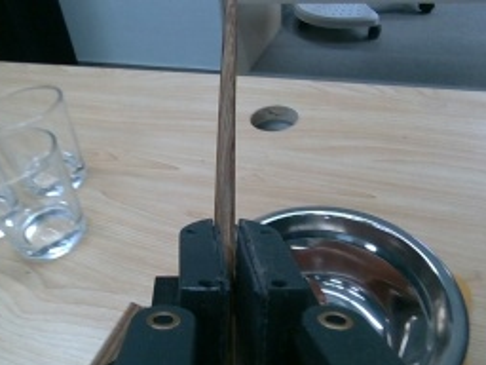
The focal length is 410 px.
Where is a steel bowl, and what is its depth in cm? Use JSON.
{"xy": [374, 272], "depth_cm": 24.8}
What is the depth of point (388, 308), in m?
0.240
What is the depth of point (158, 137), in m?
0.441
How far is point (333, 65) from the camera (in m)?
1.642
